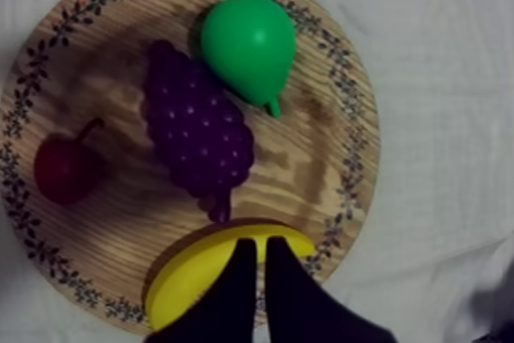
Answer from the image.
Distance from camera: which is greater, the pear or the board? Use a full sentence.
Depth comparison of the pear and the board: the farther is the board.
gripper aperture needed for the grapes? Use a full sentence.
The width across the grapes works out to 65 mm.
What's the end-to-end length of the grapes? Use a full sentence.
From one end to the other, the grapes is roughly 111 mm.
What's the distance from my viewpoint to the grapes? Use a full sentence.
The grapes sits 259 mm from the camera.
